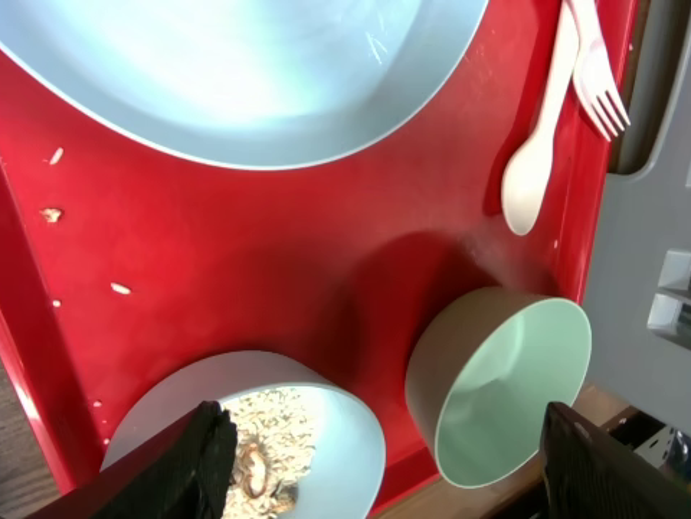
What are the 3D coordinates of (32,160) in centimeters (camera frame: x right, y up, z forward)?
(-9.5, 3.0, 15.1)

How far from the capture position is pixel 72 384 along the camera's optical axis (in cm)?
17.9

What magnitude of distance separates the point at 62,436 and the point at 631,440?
0.476 m

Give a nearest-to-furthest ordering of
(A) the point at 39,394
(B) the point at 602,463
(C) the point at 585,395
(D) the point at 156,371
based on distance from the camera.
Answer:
(B) the point at 602,463
(A) the point at 39,394
(D) the point at 156,371
(C) the point at 585,395

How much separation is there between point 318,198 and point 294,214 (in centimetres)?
1.3

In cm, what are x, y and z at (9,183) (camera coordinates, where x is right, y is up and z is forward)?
(-10.1, 2.3, 15.1)

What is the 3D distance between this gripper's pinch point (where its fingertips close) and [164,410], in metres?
0.112

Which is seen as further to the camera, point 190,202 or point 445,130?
point 445,130

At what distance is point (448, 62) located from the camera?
0.595 ft

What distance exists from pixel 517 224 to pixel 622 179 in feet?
0.294

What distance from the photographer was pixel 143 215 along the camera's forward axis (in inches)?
6.76

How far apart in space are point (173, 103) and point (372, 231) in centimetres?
10.0

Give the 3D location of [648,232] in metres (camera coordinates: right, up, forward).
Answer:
(0.188, 0.017, 0.273)

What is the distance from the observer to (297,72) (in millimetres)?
175

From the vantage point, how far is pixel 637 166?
27.1 centimetres

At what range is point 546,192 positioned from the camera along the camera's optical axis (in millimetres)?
266

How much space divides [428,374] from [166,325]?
125 mm

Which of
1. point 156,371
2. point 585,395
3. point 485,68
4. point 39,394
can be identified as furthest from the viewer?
point 585,395

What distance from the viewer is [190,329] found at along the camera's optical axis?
0.638 feet

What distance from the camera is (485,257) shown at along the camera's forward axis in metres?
0.262

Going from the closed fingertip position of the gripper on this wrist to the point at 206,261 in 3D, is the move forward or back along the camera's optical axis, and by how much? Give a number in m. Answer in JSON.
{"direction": "forward", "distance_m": 0.093}

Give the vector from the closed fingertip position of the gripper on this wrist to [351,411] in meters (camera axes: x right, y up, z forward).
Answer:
(-0.005, -0.033, 0.113)

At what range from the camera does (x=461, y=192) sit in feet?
0.776

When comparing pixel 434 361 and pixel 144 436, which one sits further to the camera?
pixel 434 361

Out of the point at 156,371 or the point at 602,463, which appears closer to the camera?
the point at 602,463

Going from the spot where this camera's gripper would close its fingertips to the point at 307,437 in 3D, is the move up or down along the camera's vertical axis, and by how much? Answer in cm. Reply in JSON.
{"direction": "down", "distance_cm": 5.2}

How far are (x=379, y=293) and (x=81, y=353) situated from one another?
12.8 centimetres
